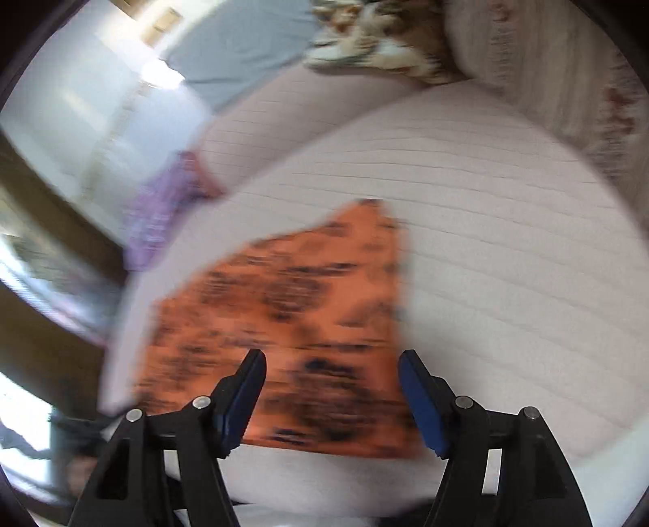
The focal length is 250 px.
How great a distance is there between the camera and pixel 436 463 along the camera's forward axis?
139mm

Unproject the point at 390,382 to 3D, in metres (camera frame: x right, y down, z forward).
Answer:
(0.045, 0.070, 0.166)

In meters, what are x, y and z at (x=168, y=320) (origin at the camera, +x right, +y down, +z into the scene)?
(-0.310, 0.071, 0.412)

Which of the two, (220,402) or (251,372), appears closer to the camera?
(220,402)

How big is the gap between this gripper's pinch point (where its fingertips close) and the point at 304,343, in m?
0.098

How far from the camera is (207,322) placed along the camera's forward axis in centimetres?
32.0

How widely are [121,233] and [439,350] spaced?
1.686 meters

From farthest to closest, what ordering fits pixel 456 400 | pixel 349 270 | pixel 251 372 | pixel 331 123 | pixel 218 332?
pixel 331 123 → pixel 218 332 → pixel 349 270 → pixel 251 372 → pixel 456 400

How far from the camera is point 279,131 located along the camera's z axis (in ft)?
1.898

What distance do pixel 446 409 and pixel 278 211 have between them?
0.430m

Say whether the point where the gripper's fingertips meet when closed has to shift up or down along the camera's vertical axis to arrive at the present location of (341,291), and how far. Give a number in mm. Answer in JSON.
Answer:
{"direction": "up", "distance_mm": 30}

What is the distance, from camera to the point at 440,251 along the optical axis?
233mm

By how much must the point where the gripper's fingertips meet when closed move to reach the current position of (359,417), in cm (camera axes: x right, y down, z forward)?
(2.2, 5.9, 3.1)

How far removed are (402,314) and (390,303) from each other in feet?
0.089

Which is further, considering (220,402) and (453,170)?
(453,170)

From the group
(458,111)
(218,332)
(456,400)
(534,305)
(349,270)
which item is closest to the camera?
(456,400)

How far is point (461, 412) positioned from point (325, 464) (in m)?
0.168

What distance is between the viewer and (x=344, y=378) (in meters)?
0.184

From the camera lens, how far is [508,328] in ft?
0.528

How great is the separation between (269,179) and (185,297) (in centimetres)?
34.1

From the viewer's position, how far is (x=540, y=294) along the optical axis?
156mm

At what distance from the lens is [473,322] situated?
0.596 ft

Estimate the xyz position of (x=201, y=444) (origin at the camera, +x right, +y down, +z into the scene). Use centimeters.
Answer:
(-3.7, 4.6, 5.5)

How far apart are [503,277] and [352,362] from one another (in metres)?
0.153

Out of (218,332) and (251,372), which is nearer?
(251,372)

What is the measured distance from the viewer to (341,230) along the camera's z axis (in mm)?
288

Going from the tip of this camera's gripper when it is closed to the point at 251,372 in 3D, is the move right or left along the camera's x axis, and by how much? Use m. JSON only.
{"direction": "left", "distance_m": 0.033}
